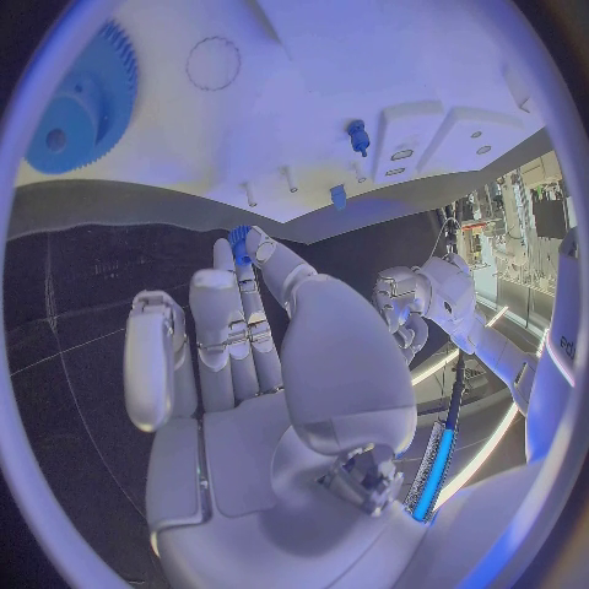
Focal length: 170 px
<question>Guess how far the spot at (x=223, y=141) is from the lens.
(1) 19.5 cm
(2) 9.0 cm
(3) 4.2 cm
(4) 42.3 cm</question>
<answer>(2)</answer>
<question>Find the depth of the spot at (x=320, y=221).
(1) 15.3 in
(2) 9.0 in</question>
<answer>(1)</answer>
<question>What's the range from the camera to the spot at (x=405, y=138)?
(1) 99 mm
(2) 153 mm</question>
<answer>(1)</answer>
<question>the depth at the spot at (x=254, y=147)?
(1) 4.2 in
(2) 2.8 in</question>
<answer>(1)</answer>
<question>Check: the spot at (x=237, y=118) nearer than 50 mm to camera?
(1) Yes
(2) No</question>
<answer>(2)</answer>
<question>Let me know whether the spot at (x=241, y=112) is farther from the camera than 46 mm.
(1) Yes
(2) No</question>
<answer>(1)</answer>
